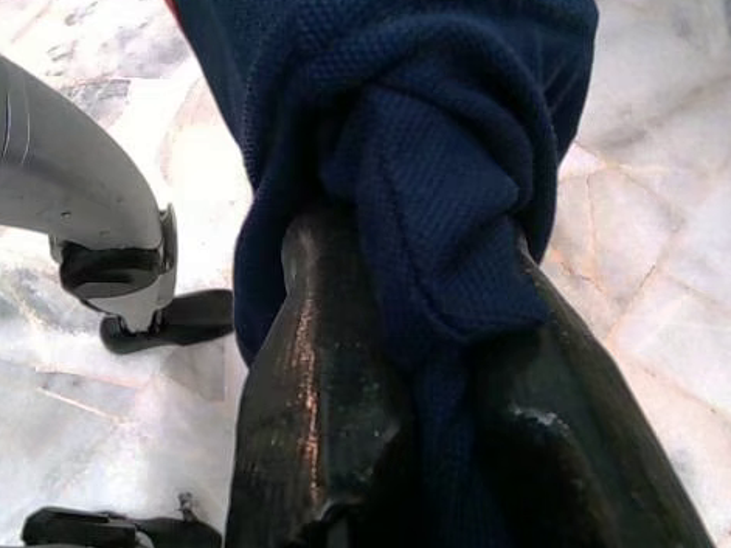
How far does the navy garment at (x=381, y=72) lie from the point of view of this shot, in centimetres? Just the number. 6.8
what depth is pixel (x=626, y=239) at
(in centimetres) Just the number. 88.0
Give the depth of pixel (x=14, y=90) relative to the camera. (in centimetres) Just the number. 32.0
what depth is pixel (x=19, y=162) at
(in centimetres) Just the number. 32.2
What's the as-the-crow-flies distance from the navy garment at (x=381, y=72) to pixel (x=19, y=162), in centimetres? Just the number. 31.7
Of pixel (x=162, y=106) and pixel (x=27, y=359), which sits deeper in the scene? pixel (x=162, y=106)
